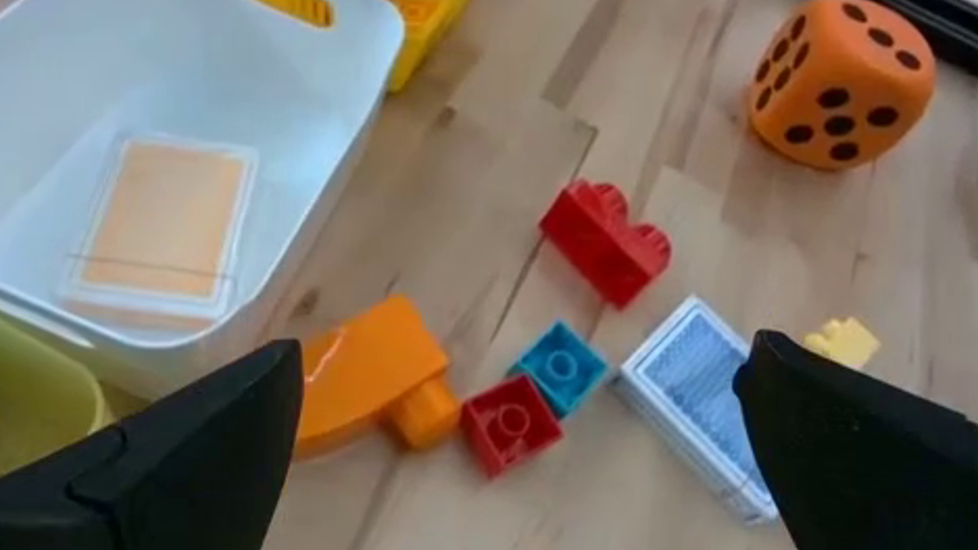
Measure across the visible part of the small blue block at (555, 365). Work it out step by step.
Actual size ≈ 3.3 cm
Edge pixels: (532, 345), (588, 394)
Apparent size = √((588 − 532)² + (394 − 345)²) = 74 px
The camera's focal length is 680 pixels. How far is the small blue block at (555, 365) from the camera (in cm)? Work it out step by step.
Depth = focal length × actual size ÷ apparent size = 680 × 3.3 ÷ 74 = 30.3 cm
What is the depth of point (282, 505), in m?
0.263
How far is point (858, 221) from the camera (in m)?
0.432
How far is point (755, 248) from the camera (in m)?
0.397
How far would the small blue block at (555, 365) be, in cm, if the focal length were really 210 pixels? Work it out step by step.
Depth = focal length × actual size ÷ apparent size = 210 × 3.3 ÷ 74 = 9.4 cm
